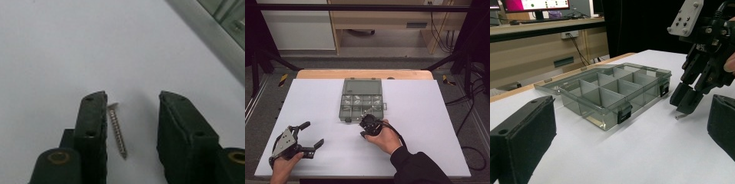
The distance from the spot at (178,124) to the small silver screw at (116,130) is 0.043 metres.
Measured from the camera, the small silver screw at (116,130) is 0.117 metres away.
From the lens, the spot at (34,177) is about 0.061 metres away.
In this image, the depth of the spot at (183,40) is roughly 0.127 metres.
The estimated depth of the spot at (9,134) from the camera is 0.117 metres.
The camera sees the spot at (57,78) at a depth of 0.123 metres.
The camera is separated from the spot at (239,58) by 0.125 metres.
